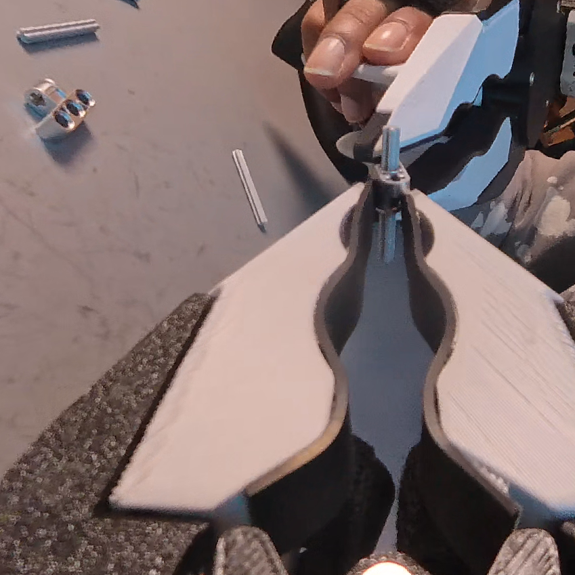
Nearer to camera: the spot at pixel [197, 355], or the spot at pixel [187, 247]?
spot at pixel [197, 355]
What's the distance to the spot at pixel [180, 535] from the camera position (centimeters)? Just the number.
6.6
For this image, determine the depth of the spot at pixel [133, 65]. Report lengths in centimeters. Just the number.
23.5
